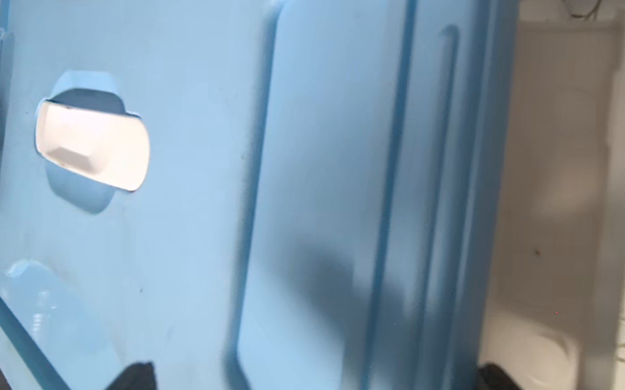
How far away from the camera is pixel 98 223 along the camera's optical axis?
178mm

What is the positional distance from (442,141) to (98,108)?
14.4 centimetres

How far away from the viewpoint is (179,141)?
0.14m

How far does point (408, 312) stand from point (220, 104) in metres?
0.07

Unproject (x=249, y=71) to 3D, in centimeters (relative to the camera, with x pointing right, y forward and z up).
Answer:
(-1.7, 11.6, 3.1)

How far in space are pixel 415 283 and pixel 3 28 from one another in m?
0.29

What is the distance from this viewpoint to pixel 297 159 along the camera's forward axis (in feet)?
0.35

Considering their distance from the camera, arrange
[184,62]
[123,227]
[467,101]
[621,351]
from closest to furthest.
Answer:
[467,101], [184,62], [123,227], [621,351]

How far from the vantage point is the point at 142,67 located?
0.503ft

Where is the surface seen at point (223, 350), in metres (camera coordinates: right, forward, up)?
(-0.024, 0.128, -0.038)

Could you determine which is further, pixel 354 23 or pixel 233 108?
pixel 233 108

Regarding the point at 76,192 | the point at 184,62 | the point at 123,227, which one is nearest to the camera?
the point at 184,62

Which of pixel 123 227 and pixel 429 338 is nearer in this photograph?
pixel 429 338

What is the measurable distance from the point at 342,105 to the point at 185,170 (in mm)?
60

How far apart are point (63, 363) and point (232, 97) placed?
14.9cm

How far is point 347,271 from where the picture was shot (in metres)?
0.10

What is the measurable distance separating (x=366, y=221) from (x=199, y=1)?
82 millimetres

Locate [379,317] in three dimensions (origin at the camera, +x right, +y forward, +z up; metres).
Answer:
(0.013, 0.092, -0.022)

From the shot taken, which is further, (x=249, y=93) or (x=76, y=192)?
(x=76, y=192)

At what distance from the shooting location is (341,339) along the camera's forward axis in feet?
0.33

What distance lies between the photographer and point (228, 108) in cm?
12.2

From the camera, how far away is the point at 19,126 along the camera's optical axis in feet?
0.79

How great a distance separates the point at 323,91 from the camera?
10.1cm
